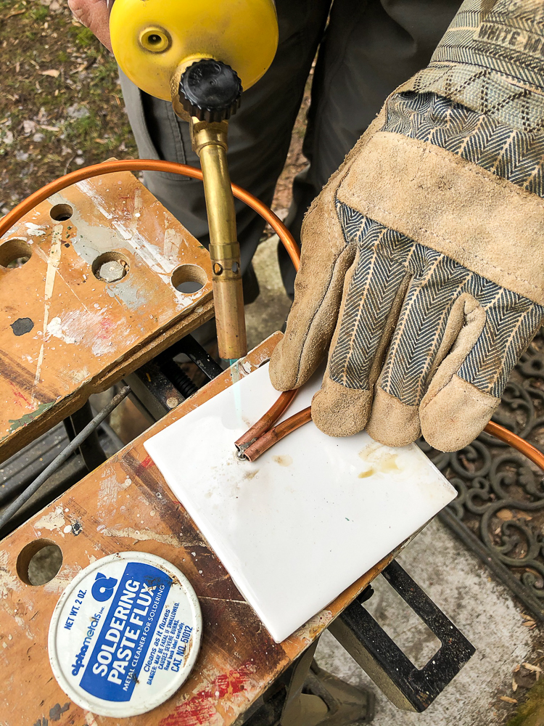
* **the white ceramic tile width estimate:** 108 mm
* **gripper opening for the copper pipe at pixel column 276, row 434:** 6 mm
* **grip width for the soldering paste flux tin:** 68 mm
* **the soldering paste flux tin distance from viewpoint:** 268 mm
